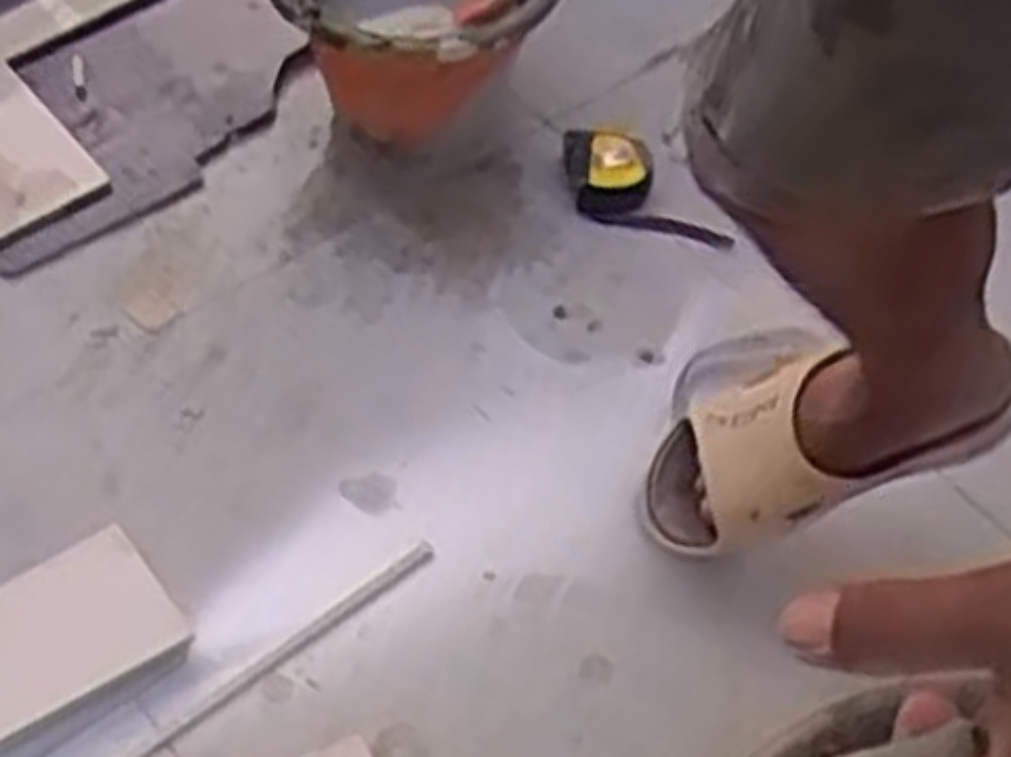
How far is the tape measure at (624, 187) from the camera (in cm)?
131.6
